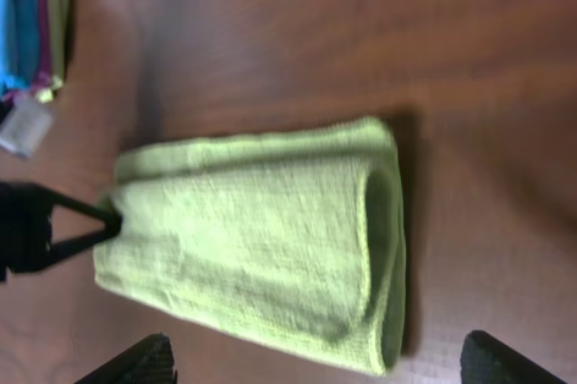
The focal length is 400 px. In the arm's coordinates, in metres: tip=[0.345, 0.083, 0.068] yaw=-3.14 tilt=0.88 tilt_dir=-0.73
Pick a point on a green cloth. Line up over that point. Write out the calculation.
Green cloth: at (257, 250)
Spot straight below the gripper: (446, 326)
Offset right in the image ≈ -0.094 m
Offset up in the image ≈ 0.031 m
Image right, in the arm's axes = (cos(yaw), sin(yaw)) = (cos(-3.14), sin(-3.14)) = (-1.000, -0.002)
Image up, in the arm's axes = (-sin(yaw), cos(yaw)) = (0.002, -1.000)
Move = offset right × image right + offset up × image up = -0.094 × (-1.000, -0.002) + 0.031 × (0.002, -1.000) = (0.094, -0.031) m
Goal = tip + move = (0.345, 0.083) + (0.094, -0.031) = (0.439, 0.052) m
Length of the move = √(0.094² + (-0.031)²) = 0.099 m
Lined up already (within 0.02 m)? 0.099 ≥ 0.02, so no
